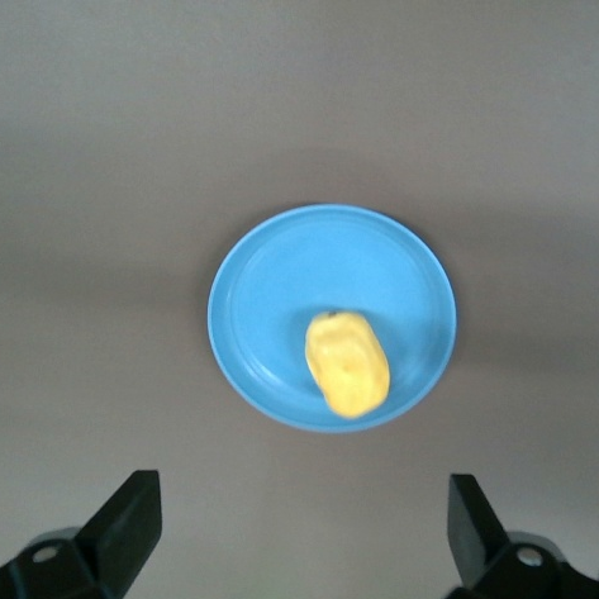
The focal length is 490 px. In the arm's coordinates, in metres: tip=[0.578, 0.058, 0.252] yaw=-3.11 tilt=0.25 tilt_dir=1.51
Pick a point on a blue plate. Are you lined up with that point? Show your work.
Blue plate: pixel (319, 258)
Going straight down, the gripper lands at: (331, 271)
Offset right in the picture ≈ -0.009 m
Offset up in the picture ≈ 0.011 m
Picture right, in the arm's axes = (cos(yaw), sin(yaw)) = (cos(-3.11), sin(-3.11)) = (-1.000, -0.032)
Picture up, in the arm's axes = (-sin(yaw), cos(yaw)) = (0.032, -1.000)
Move = offset right * picture right + offset up * picture up = -0.009 * (-1.000, -0.032) + 0.011 * (0.032, -1.000) = (0.009, -0.011) m
New position = tip + move = (0.578, 0.058) + (0.009, -0.011) = (0.587, 0.047) m
Length of the move = sqrt(0.009^2 + (-0.011)^2) = 0.014 m
Lined up (within 0.02 m)? 0.014 < 0.02, so yes
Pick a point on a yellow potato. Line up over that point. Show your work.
Yellow potato: pixel (347, 364)
Going straight down, the gripper lands at: (331, 271)
Offset right in the picture ≈ 0.012 m
Offset up in the picture ≈ -0.059 m
Picture right, in the arm's axes = (cos(yaw), sin(yaw)) = (cos(-3.11), sin(-3.11)) = (-1.000, -0.032)
Picture up, in the arm's axes = (-sin(yaw), cos(yaw)) = (0.032, -1.000)
Move = offset right * picture right + offset up * picture up = 0.012 * (-1.000, -0.032) + (-0.059) * (0.032, -1.000) = (-0.014, 0.059) m
New position = tip + move = (0.578, 0.058) + (-0.014, 0.059) = (0.564, 0.117) m
Length of the move = sqrt((-0.014)^2 + 0.059^2) = 0.061 m
Lined up to begin with (within 0.02 m)? 0.061 >= 0.02, so no
